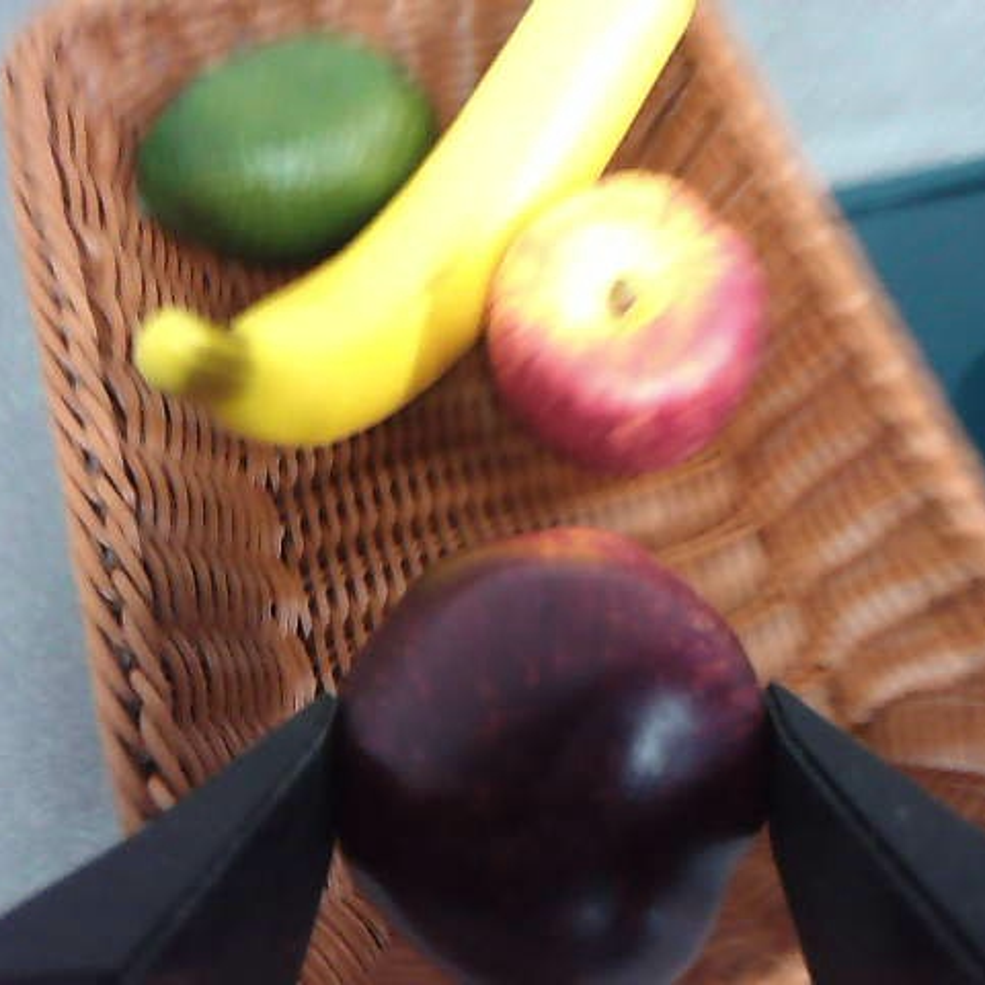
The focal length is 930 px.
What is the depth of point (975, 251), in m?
0.315
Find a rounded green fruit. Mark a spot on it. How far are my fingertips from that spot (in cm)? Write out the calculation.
Where the fingertips would meet: at (562, 717), depth ≈ 12.3 cm
Rounded green fruit: at (284, 142), depth ≈ 24.0 cm
Forward = object depth - fingertip depth = 24.0 - 12.3 = 11.7 cm
Right of the fingertips ≈ -7.1 cm
Down from the fingertips ≈ -12.0 cm
Total distance = √(forward² + right² + down²) = √(11.7² + (-7.1)² + (-12.0)²) = 18.2 cm
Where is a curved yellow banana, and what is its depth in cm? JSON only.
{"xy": [427, 234], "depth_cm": 23.7}
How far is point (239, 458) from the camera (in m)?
0.245
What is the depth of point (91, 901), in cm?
7.6
